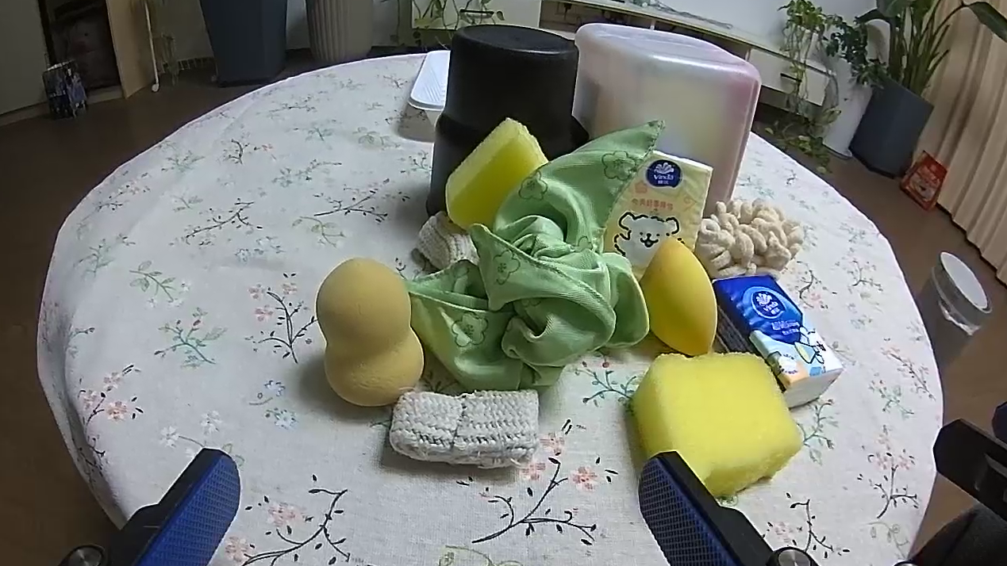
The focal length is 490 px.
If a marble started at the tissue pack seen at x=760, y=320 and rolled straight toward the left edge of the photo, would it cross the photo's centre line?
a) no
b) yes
b
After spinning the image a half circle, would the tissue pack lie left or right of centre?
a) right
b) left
b
